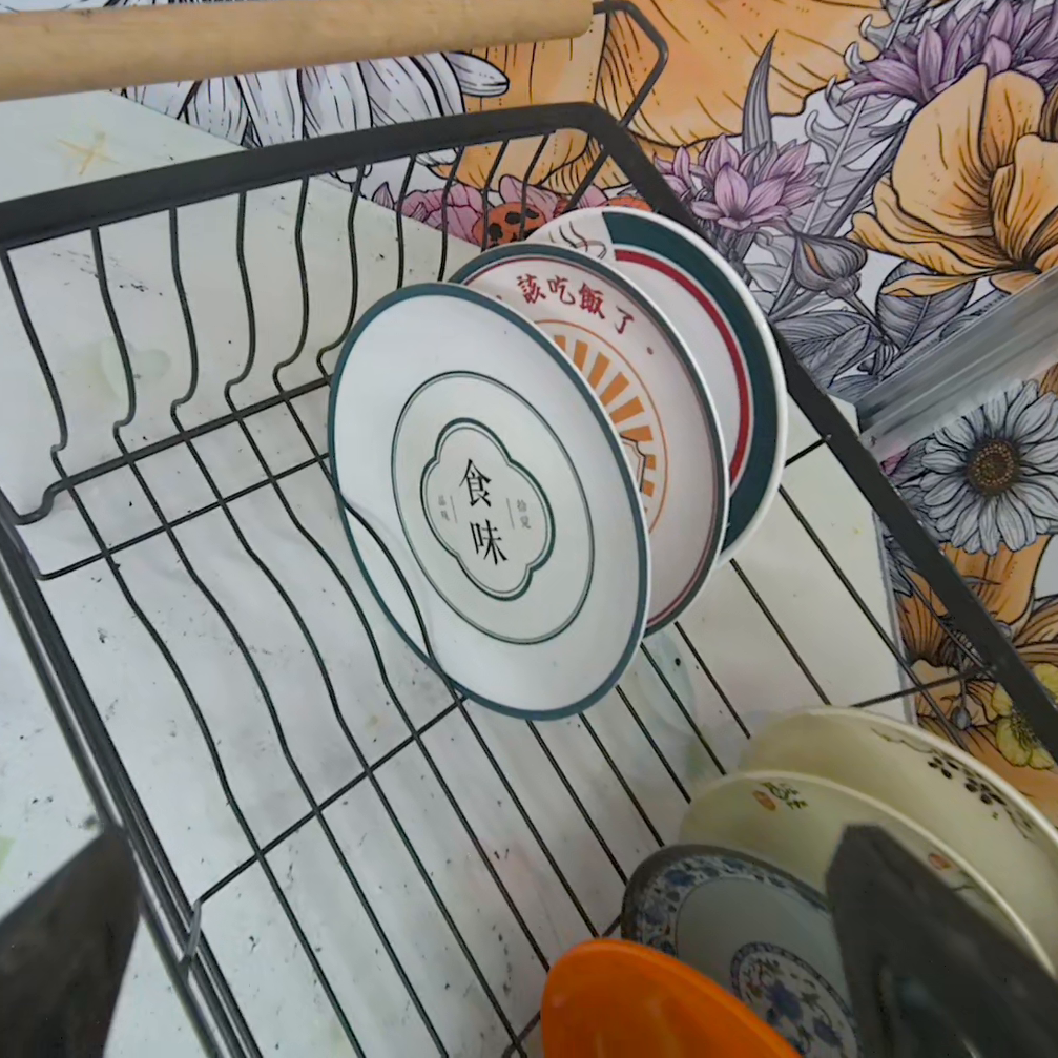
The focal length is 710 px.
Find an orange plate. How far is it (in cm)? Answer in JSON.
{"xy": [629, 1002], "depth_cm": 25.4}
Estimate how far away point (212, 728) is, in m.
0.313
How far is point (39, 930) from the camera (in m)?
0.070
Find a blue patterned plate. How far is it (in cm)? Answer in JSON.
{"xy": [713, 907], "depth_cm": 29.6}
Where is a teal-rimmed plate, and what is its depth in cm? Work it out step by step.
Position in the image: (490, 503)
Endpoints: (410, 288), (564, 714)
Apparent span = √((564 - 410)² + (714 - 288)²) = 453 px
Real span ≈ 17.7 cm
Distance from the camera = focal length · real span / apparent span = 710 · 17.7 / 453 = 27.7 cm
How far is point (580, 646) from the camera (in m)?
0.288
